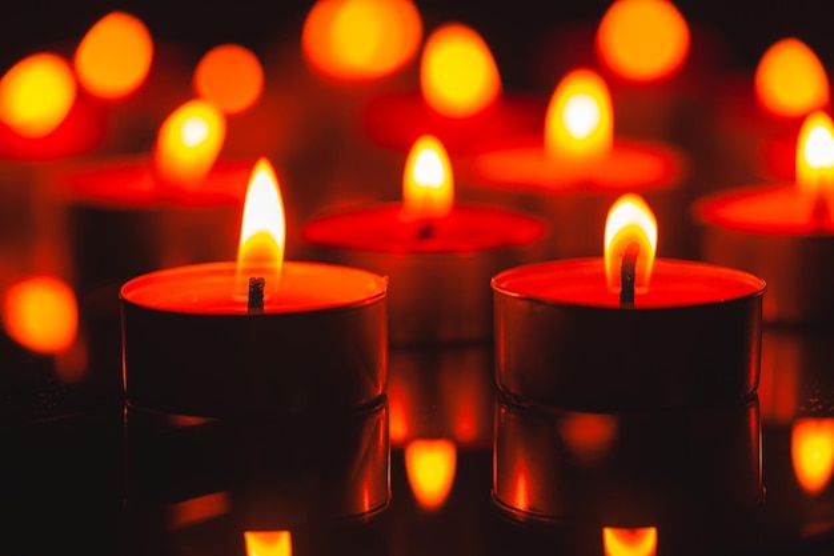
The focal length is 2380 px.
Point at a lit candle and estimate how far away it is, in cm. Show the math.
Position in the image: (628, 326)
Endpoints: (497, 326), (758, 328)
Size in the image = √((758 - 497)² + (328 - 326)²) = 261 px
Actual size ≈ 3.7 cm
Distance from the camera = focal length × actual size / size in the image = 2380 × 3.7 / 261 = 33.7 cm
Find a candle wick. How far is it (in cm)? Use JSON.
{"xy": [628, 275], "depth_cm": 34.4}
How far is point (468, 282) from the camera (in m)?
0.384
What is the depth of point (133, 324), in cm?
33.9
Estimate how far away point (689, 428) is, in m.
0.333
